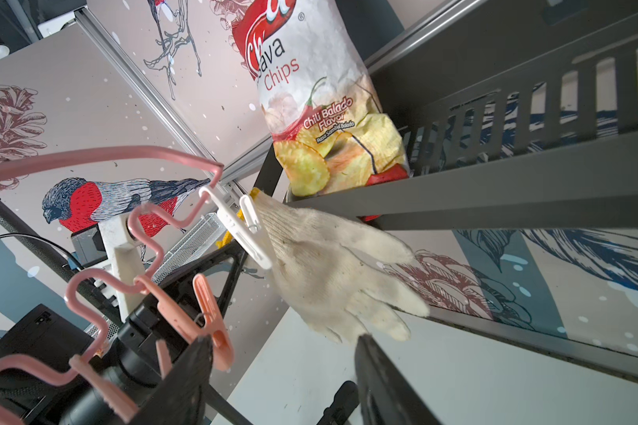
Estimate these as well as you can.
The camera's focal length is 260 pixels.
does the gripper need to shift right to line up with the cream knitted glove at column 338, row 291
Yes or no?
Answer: yes
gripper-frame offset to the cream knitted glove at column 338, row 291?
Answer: 5.1 cm to the right / 9.6 cm down / 11.8 cm forward
